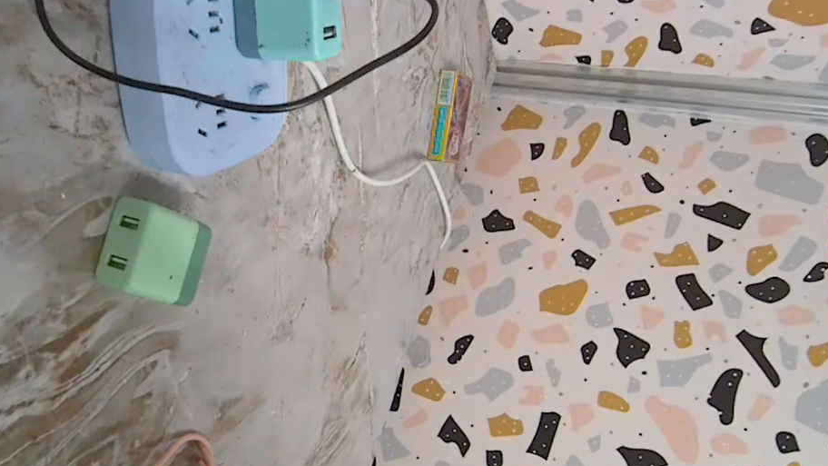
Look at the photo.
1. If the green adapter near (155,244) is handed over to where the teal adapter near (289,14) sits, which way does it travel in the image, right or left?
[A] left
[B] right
[B] right
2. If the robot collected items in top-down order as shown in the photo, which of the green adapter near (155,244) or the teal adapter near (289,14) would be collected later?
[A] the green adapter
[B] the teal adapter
[A] the green adapter
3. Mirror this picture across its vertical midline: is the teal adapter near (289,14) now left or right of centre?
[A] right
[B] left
[A] right
